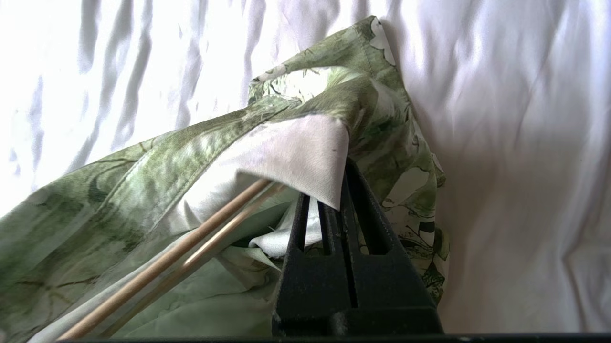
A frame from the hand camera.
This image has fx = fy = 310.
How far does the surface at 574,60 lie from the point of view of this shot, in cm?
25.2 centimetres, roughly.
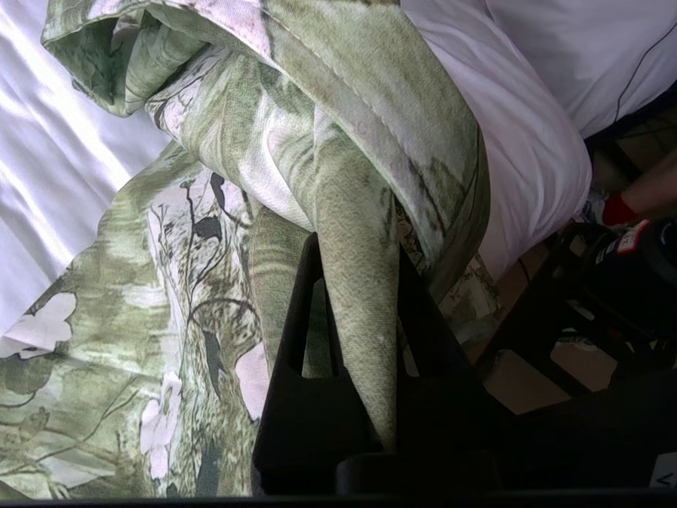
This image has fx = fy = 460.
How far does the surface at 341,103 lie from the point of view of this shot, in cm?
9.2 centimetres, roughly.
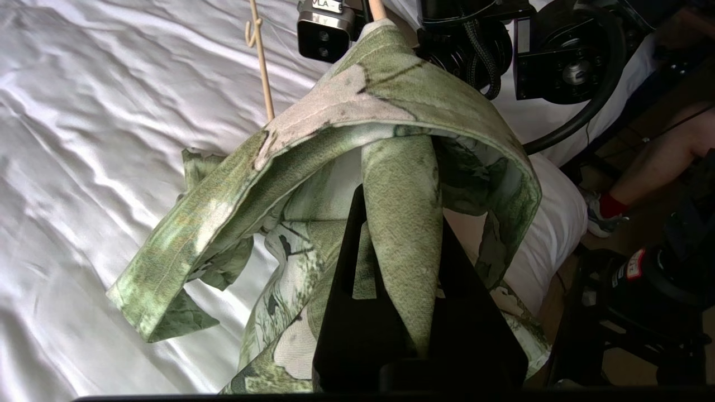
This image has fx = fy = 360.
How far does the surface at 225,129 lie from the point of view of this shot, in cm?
44.4 centimetres, roughly.
